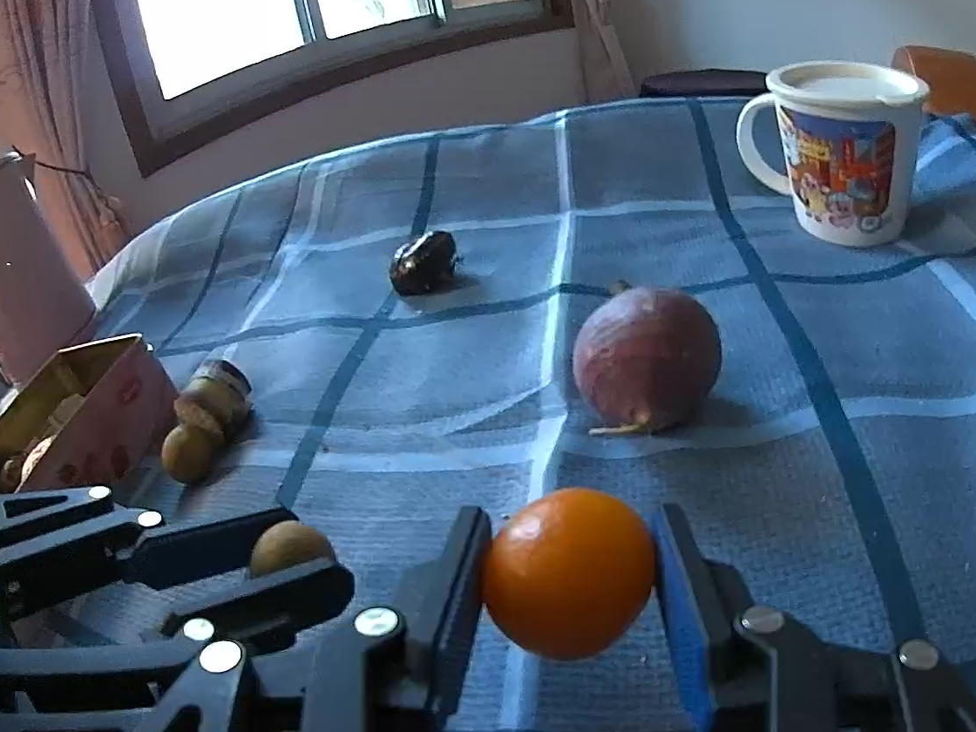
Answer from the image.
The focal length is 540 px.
**Question:** Does the mug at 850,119 fail to be farther from the lens than the small orange at 569,568?
**Answer:** No.

**Question:** After flipping this image so top swaps with bottom, is the mug on the left or right?
**Answer:** Right.

**Question:** Assuming the small orange at 569,568 and the mug were identical in real size, which would cover fewer pixels, the small orange at 569,568 or the mug?
**Answer:** The mug.

**Question:** Does nudging the small orange at 569,568 on its right side, as the camera sees it, move it farther or closer, relative to the mug?
**Answer:** Farther.

**Question:** On a crowded shelf, which would be easier to squeeze into a gap, the small orange at 569,568 or the mug?
**Answer:** The small orange.

**Question:** In a largest-first ranking, would it be wrong to place the small orange at 569,568 ahead of the mug?
**Answer:** Yes.

